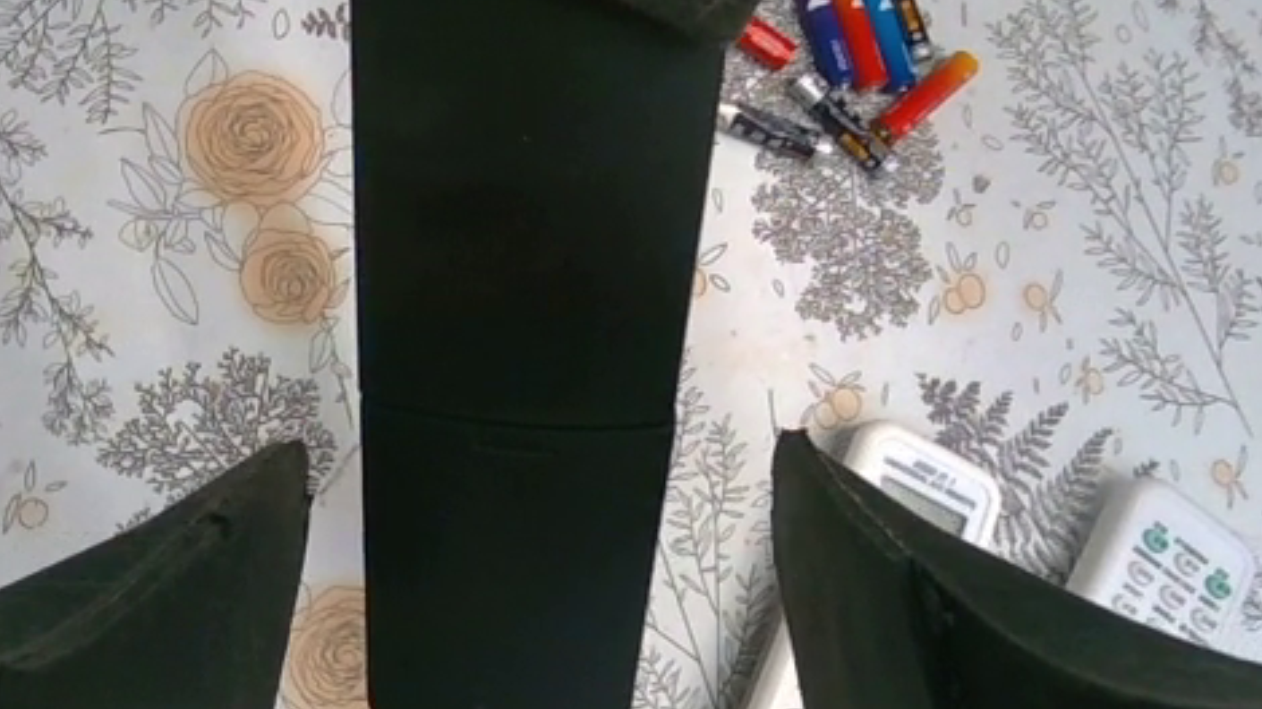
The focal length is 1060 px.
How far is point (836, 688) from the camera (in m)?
0.115
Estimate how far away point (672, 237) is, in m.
0.114
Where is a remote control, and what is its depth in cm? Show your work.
Position in the image: (1158, 565)
Opposite edges: (1095, 527), (1244, 595)
Apparent span = √((1244 - 1095)² + (595 - 527)²) = 164 px
True span ≈ 5.0 cm
Depth = focal length · true span / apparent span = 1060 · 5.0 / 164 = 32.3 cm
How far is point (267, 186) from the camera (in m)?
0.298
